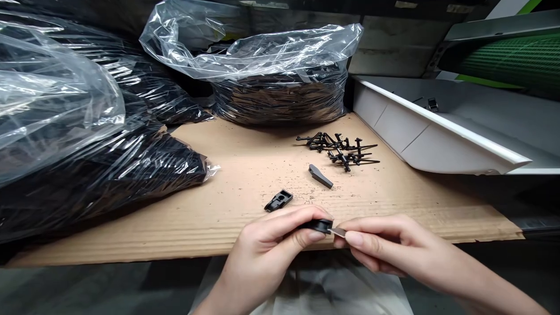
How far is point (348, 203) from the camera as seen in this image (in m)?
0.19

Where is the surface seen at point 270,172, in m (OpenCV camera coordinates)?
(-0.014, 0.032, 0.243)

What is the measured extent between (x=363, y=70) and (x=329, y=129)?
29.0 cm

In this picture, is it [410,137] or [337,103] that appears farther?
[337,103]

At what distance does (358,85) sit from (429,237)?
1.545 ft

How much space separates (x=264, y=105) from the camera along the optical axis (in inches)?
10.04

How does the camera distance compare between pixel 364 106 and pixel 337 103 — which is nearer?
pixel 337 103

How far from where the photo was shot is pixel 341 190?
0.20m

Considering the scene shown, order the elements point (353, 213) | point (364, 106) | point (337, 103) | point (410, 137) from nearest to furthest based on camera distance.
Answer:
1. point (353, 213)
2. point (410, 137)
3. point (337, 103)
4. point (364, 106)

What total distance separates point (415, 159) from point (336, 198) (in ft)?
0.55

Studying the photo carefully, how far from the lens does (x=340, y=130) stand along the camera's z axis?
340 millimetres

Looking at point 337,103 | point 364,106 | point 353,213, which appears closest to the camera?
point 353,213

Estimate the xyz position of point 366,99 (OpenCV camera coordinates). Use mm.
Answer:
(230, -208, 348)

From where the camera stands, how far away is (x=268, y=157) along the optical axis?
0.891ft

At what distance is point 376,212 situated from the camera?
17.5 cm

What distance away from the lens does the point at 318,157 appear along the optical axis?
26.6 centimetres

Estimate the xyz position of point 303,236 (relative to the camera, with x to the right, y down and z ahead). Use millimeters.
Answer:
(20, 89, 120)

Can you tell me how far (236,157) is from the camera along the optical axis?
276mm

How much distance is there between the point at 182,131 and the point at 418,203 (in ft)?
1.59

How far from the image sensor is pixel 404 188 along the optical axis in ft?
0.65

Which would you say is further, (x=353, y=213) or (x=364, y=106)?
(x=364, y=106)

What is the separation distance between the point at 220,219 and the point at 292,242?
10.6 centimetres

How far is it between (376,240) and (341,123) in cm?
35.8
